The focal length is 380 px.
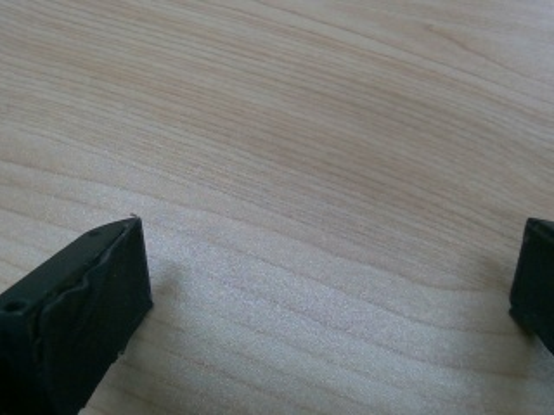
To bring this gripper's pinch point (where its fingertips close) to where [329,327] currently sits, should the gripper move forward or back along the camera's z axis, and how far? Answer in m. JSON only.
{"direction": "back", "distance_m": 0.019}

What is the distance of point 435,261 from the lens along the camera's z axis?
0.326ft

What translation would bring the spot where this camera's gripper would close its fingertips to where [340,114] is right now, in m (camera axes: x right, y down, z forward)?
(0.006, -0.037, 0.011)

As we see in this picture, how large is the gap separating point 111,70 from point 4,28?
0.050 m

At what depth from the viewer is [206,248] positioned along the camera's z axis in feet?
0.340

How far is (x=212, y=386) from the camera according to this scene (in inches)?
3.48

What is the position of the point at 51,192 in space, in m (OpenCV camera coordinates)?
(-0.066, -0.004, 0.113)

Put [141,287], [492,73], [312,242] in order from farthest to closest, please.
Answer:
[492,73] > [312,242] > [141,287]

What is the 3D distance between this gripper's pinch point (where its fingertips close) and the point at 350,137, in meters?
0.031

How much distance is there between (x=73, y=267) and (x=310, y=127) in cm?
8.1

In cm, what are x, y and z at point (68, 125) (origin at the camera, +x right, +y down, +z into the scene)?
(-6.7, -2.7, 12.5)

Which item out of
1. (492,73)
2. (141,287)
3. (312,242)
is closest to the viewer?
(141,287)

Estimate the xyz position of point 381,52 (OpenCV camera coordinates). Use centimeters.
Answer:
(3.8, -5.6, 13.5)

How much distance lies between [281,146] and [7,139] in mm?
87

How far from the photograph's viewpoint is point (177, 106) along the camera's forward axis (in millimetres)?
127

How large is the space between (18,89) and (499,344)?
167 millimetres

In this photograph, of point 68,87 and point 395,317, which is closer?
point 395,317

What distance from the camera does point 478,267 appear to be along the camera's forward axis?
0.098m

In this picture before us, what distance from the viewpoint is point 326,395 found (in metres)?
0.086

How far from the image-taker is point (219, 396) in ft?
0.286

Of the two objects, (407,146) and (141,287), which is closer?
(141,287)

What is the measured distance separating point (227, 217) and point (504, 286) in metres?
0.077

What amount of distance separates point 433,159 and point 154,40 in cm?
10.9

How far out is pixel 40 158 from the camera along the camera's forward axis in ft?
0.392

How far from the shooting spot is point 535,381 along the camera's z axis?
85 millimetres

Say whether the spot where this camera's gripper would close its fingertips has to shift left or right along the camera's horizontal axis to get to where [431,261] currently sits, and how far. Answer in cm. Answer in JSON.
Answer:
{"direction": "right", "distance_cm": 2.7}

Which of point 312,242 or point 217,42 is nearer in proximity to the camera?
point 312,242
